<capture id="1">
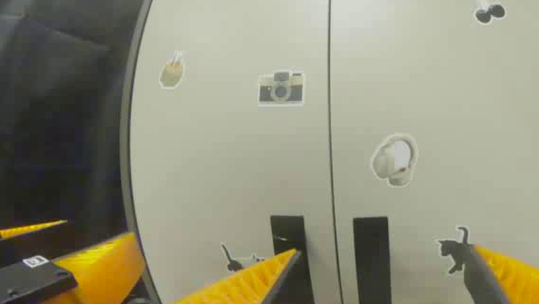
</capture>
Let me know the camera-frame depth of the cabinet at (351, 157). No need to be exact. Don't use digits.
Twenty-seven centimetres.
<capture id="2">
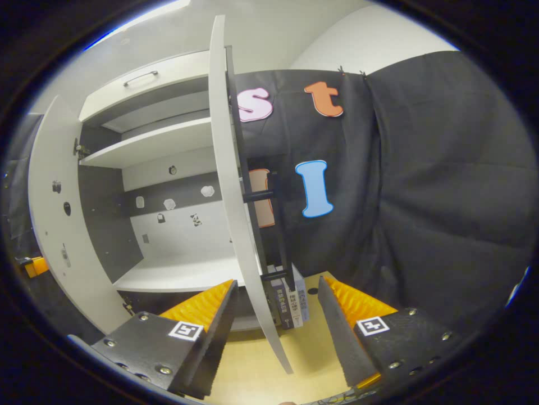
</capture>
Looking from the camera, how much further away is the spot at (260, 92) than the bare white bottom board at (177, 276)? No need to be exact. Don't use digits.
Thirty-nine centimetres.
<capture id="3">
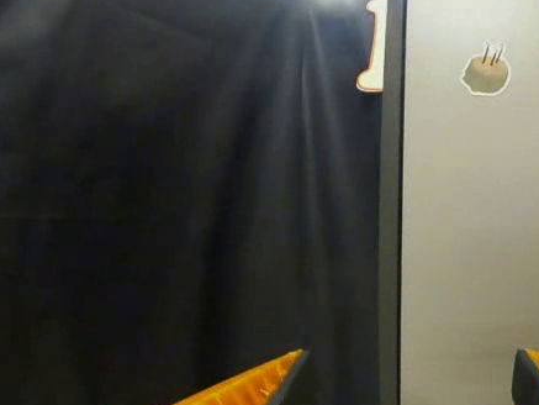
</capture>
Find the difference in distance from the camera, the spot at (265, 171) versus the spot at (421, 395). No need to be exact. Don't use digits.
Seventy-seven centimetres.
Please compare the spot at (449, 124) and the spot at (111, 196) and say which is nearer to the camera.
The spot at (449, 124).
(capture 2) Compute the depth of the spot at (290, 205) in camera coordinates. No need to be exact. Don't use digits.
One hundred centimetres.
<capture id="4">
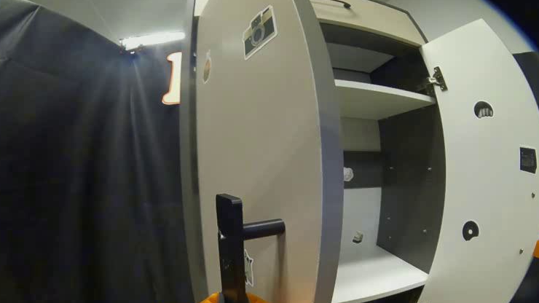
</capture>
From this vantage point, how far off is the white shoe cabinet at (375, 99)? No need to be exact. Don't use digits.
Forty-six centimetres.
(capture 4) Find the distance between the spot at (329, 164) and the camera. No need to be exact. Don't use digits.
Eleven centimetres.
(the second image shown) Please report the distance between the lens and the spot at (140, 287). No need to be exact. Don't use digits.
Forty centimetres.
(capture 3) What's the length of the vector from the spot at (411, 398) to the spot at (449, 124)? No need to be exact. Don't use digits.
Twenty-six centimetres.
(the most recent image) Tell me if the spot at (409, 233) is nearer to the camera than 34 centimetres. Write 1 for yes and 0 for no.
0
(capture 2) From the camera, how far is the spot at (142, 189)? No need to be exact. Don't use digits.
Sixty-three centimetres.
